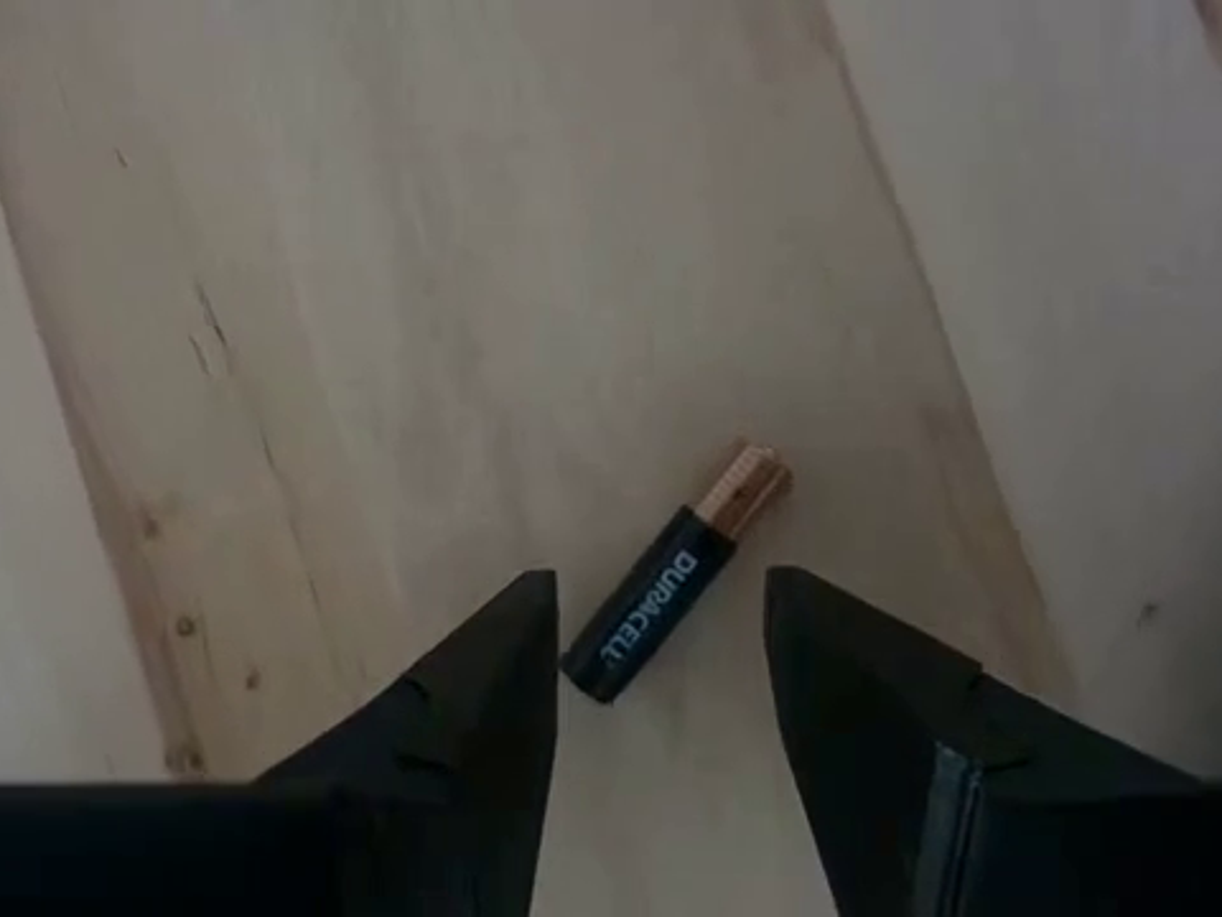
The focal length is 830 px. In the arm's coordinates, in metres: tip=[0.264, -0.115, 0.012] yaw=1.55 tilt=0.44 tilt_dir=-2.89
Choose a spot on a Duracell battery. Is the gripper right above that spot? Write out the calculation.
Duracell battery: at (686, 556)
Spot straight below the gripper: (655, 602)
Gap right in the picture ≈ 0.005 m
Gap up in the picture ≈ 0.006 m
Picture right, in the arm's axes = (cos(yaw), sin(yaw)) = (cos(1.55), sin(1.55)) = (0.021, 1.000)
Picture up, in the arm's axes = (-sin(yaw), cos(yaw)) = (-1.000, 0.021)
Move = gap right * picture right + gap up * picture up = 0.005 * (0.021, 1.000) + 0.006 * (-1.000, 0.021) = (-0.006, 0.005) m
Target = tip + move = (0.264, -0.115) + (-0.006, 0.005) = (0.258, -0.110) m
Distance to move = sqrt((-0.006)^2 + 0.005^2) = 0.008 m
Lined up (within 0.02 m)? 0.008 < 0.02, so yes
